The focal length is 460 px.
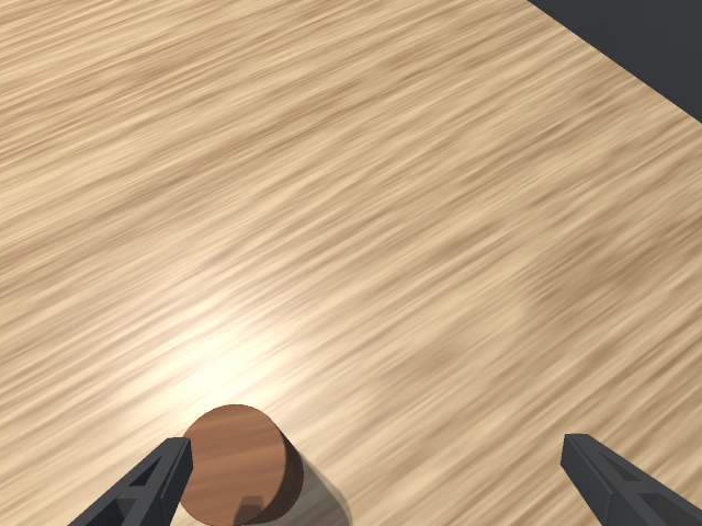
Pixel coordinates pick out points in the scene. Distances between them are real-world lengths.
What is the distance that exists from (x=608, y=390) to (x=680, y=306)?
6.0 cm

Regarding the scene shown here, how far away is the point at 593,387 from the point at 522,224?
3.43 inches

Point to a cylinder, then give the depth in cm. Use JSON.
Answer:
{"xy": [240, 468], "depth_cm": 13.4}

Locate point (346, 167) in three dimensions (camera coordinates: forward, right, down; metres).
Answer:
(0.266, -0.003, -0.055)

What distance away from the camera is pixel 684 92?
0.47 m

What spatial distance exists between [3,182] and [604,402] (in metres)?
0.33

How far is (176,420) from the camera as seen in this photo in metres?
0.20

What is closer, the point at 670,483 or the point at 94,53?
the point at 670,483

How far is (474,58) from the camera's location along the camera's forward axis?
12.21 inches

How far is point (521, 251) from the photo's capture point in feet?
0.79

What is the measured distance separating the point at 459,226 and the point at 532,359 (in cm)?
7.6

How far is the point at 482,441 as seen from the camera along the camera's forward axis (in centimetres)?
19.6

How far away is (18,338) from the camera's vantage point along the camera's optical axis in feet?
0.71

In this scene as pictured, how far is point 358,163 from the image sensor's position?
0.877 feet

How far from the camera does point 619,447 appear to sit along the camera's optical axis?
0.20 metres

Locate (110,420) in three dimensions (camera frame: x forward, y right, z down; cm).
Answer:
(19.8, -10.5, 6.9)

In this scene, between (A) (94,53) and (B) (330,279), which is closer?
(B) (330,279)

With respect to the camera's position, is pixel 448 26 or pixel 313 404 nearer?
pixel 313 404
